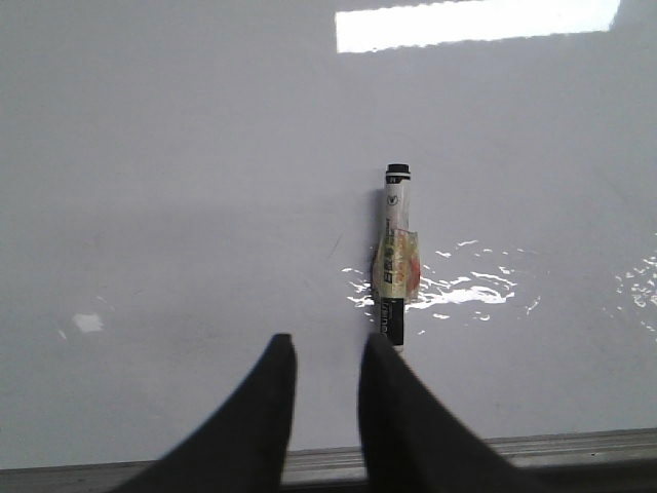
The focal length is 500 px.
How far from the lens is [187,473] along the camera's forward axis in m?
0.070

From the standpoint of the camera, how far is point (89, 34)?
0.325 metres

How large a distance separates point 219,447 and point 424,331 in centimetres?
26.2

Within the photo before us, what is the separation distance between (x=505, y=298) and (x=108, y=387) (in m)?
0.255

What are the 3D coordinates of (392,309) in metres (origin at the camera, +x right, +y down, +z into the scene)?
(0.037, 0.049, 0.298)

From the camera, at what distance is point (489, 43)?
1.097ft

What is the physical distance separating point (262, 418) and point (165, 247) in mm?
255

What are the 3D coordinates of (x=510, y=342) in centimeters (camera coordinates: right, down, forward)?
(11.6, 7.4, 32.5)

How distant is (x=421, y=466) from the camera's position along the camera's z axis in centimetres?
7.5

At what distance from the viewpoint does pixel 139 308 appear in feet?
1.040

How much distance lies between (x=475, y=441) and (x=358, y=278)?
24.9cm

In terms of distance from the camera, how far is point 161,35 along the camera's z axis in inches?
12.88

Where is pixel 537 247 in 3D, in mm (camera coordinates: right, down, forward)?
(134, 14, 329)

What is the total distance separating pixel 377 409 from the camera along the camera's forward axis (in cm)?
9.9

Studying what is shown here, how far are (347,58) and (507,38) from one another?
10.6 centimetres

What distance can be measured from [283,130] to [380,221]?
0.281 ft

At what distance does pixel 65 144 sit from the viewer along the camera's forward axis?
1.054ft

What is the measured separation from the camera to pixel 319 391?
0.318 meters
